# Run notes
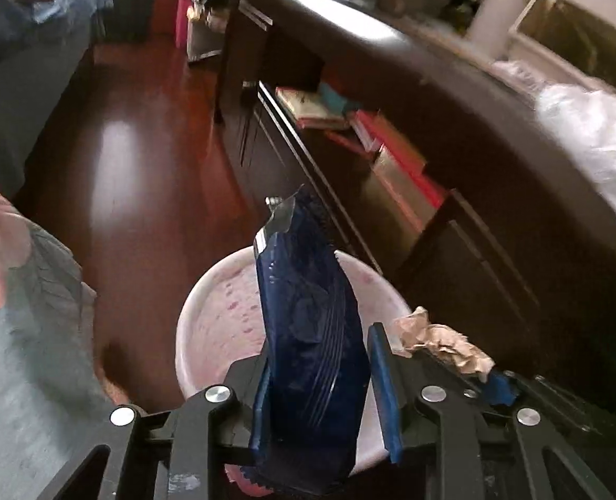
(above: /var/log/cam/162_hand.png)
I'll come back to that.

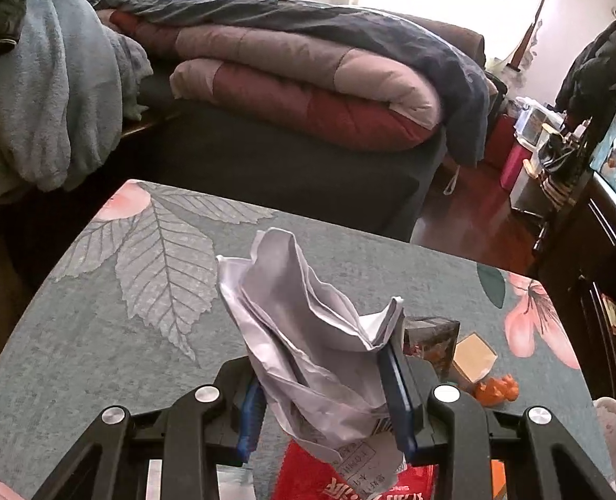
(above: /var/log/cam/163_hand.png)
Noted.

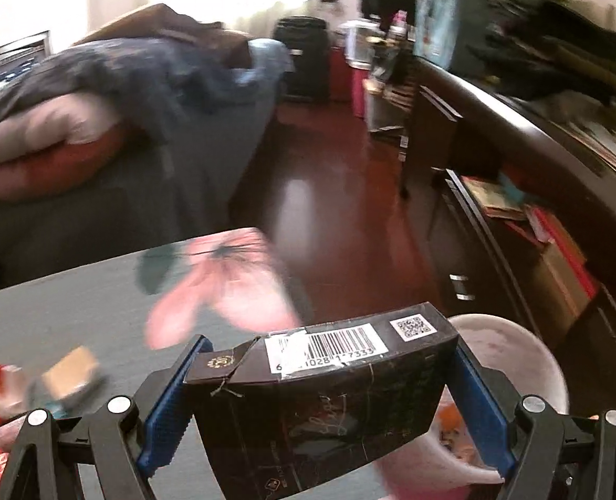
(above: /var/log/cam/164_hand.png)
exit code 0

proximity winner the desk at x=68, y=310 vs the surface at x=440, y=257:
the desk at x=68, y=310
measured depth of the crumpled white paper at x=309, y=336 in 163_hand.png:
10.2 centimetres
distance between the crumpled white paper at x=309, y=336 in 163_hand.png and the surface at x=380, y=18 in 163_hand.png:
55.8 centimetres
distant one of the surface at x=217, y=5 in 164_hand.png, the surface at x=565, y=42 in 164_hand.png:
the surface at x=217, y=5 in 164_hand.png
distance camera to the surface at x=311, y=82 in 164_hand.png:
234.8 centimetres
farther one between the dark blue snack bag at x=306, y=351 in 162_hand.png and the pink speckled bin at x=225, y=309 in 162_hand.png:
the pink speckled bin
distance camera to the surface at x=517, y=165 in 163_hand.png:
194.6 centimetres
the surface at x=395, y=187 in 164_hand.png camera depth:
148.9 centimetres
